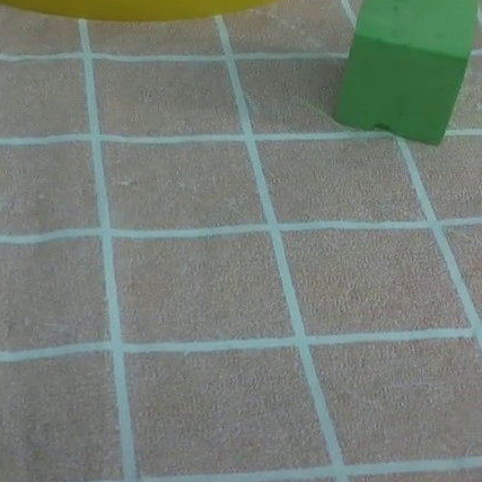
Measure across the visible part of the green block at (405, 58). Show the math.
True span ≈ 3.5 cm
Edges: (351, 45), (466, 74)
Span in the image = sqrt((466 - 351)^2 + (74 - 45)^2) = 119 px
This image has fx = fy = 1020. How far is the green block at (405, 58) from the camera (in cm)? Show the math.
Depth = focal length * true span / span in the image = 1020 * 3.5 / 119 = 30.0 cm
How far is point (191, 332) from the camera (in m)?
0.26
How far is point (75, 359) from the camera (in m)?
0.25
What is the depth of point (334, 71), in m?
0.34
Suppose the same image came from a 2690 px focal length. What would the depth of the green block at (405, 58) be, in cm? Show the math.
Depth = focal length * true span / span in the image = 2690 * 3.5 / 119 = 79.1 cm
